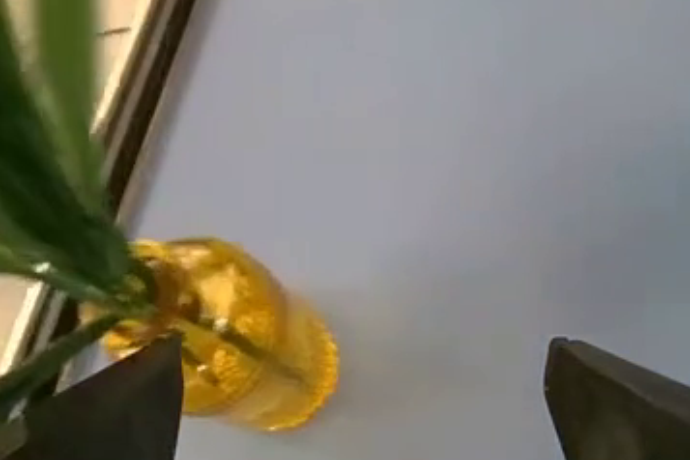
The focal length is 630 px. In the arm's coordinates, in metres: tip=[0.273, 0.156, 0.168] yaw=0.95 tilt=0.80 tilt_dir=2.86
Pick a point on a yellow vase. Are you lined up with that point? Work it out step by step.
Yellow vase: at (259, 356)
Spot straight below the gripper: (472, 452)
Offset right in the image ≈ -0.057 m
Offset up in the image ≈ 0.024 m
Image right, in the arm's axes = (cos(yaw), sin(yaw)) = (cos(0.95), sin(0.95)) = (0.582, 0.813)
Image up, in the arm's axes = (-sin(yaw), cos(yaw)) = (-0.813, 0.582)
Move = offset right * image right + offset up * image up = -0.057 * (0.582, 0.813) + 0.024 * (-0.813, 0.582) = (-0.053, -0.032) m
Goal = tip + move = (0.273, 0.156) + (-0.053, -0.032) = (0.220, 0.124) m
Distance to move = sqrt((-0.053)^2 + (-0.032)^2) = 0.062 m
Lined up (within 0.02 m)? 0.062 >= 0.02, so no
